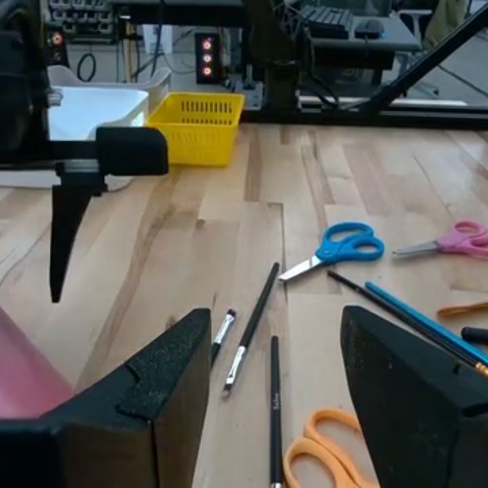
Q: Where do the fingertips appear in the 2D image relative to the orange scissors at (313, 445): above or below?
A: In the 2D image, the fingertips are above the orange scissors at (313, 445).
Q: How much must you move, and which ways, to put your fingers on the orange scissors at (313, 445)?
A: I'd say 1.2 inches right, 4.8 inches down and 3.4 inches forward.
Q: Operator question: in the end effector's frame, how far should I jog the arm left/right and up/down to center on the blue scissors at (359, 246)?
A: In the tool frame, pointing the fingers straight at the blue scissors at (359, 246) calls for a shift of 4.0 inches right and 3.2 inches down.
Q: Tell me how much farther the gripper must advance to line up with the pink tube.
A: About 3.6 inches.
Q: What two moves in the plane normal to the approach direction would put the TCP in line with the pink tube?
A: 5.2 inches left and 3.4 inches down should do it.
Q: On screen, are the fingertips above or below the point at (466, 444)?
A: In the camera image, the fingertips are above the point at (466, 444).
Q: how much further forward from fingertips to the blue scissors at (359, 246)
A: Looks like 11.3 inches.
